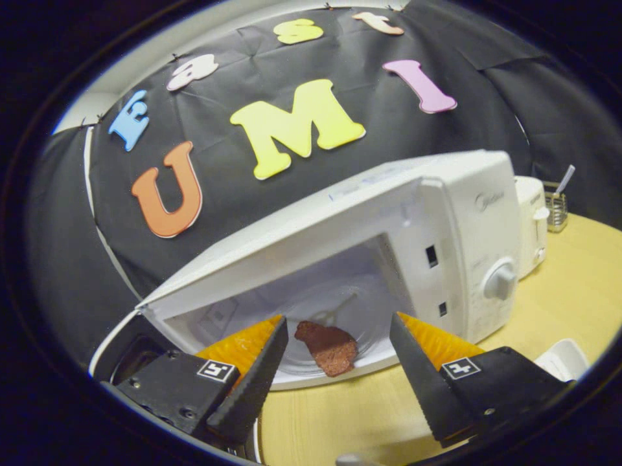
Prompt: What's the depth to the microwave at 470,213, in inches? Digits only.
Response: 4.3

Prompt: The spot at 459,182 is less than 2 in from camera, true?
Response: no

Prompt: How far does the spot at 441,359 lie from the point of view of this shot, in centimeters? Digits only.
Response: 6.7

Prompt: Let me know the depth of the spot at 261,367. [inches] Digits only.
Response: 3.2

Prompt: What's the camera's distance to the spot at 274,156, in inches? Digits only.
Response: 22.4

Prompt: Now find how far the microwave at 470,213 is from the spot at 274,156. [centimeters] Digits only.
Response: 56.2

